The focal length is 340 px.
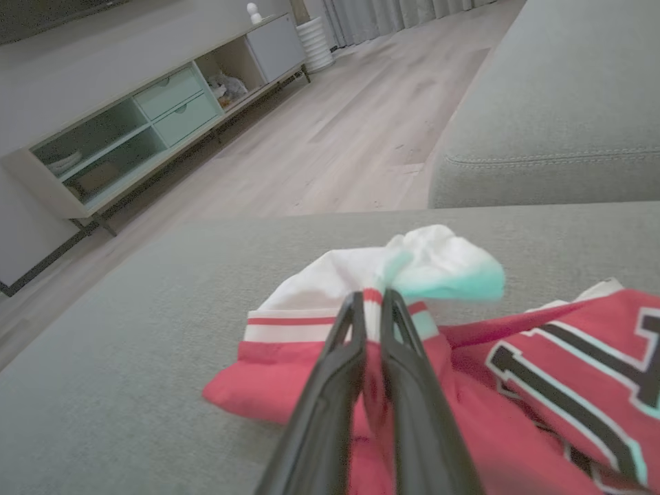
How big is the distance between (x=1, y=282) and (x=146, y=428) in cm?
211.1

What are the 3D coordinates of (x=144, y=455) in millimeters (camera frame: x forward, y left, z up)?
(194, 107, -119)

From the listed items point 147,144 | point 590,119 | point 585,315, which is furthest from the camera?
point 147,144

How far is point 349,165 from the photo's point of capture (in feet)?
4.42

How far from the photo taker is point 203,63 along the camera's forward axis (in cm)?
240.7

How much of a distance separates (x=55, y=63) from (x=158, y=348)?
7.300ft

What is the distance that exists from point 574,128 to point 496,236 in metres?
0.21

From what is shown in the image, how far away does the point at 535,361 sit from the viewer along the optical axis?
0.12 metres

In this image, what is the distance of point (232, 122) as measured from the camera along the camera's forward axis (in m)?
2.77

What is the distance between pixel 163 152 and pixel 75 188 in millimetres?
461

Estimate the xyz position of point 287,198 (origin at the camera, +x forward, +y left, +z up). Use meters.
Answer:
(1.339, 0.158, 0.185)

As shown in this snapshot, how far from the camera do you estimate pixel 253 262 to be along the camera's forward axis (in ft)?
1.06

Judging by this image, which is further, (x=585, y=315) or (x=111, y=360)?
(x=111, y=360)

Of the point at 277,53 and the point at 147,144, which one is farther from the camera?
the point at 277,53

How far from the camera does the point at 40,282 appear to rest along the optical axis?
175.5 cm

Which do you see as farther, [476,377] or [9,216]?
[9,216]

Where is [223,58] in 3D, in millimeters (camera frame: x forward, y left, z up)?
(2518, 724, 1299)

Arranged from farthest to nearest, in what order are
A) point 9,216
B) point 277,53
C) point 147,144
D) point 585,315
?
point 277,53 > point 147,144 > point 9,216 > point 585,315

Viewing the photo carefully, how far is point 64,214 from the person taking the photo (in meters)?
1.81

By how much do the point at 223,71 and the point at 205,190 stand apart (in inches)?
49.90

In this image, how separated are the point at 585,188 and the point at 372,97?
1.75 m

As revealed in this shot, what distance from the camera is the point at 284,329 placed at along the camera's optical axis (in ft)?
0.56

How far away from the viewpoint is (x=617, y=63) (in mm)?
364
